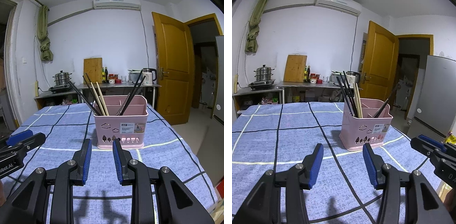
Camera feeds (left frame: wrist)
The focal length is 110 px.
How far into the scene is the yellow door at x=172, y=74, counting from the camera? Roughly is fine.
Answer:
55 in
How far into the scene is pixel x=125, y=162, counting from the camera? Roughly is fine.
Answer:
3 in
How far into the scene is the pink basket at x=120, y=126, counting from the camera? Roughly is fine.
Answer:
11 in
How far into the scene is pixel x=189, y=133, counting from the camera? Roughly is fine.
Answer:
57 in
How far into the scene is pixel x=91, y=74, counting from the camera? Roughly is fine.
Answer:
64 in
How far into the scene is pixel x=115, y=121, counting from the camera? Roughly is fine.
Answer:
11 in
